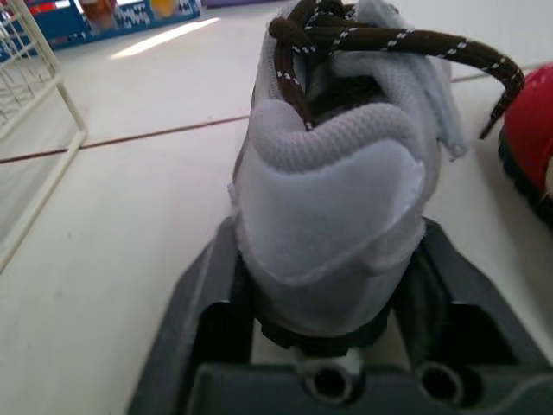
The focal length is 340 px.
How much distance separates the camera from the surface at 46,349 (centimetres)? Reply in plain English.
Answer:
9.9 centimetres, roughly.
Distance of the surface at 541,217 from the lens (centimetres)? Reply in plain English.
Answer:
Roughly 11.1 centimetres.
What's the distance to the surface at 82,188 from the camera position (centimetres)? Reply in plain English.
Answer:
The camera is 15.5 centimetres from the surface at 82,188.
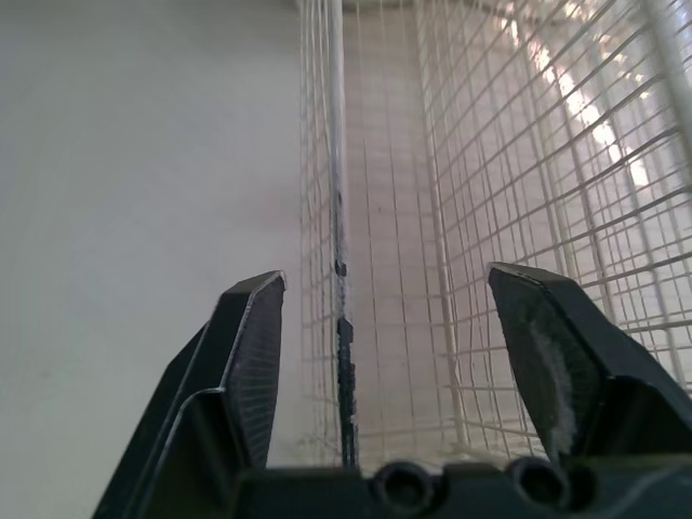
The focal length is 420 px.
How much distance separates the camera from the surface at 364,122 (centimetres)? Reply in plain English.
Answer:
23.4 centimetres, roughly.
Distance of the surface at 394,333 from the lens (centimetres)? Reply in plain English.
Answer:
Roughly 20.9 centimetres.
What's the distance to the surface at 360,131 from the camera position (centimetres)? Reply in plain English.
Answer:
The camera is 23.1 centimetres from the surface at 360,131.
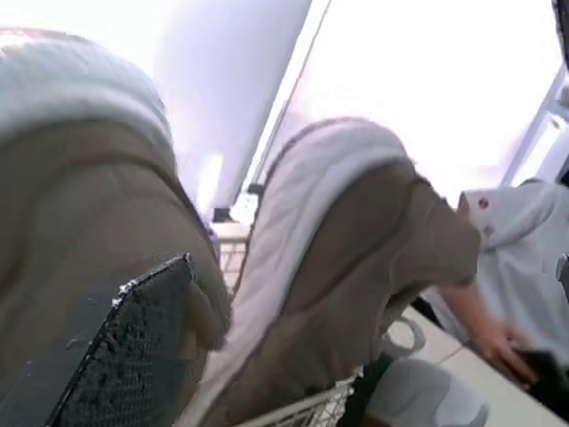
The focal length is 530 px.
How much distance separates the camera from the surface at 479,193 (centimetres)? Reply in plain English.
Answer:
110.3 centimetres, roughly.
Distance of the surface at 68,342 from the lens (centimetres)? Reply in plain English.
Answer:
Roughly 6.9 centimetres.
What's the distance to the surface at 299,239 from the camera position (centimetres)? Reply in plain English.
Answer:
The camera is 27.1 centimetres from the surface at 299,239.
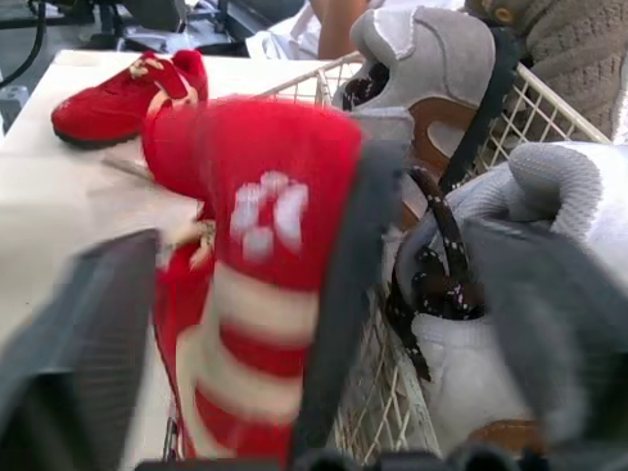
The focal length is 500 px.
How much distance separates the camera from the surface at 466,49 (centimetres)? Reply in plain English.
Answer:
20.8 centimetres, roughly.
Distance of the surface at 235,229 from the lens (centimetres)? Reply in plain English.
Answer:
Roughly 11.1 centimetres.
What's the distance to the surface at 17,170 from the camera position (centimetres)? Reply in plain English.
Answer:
The camera is 41.9 centimetres from the surface at 17,170.
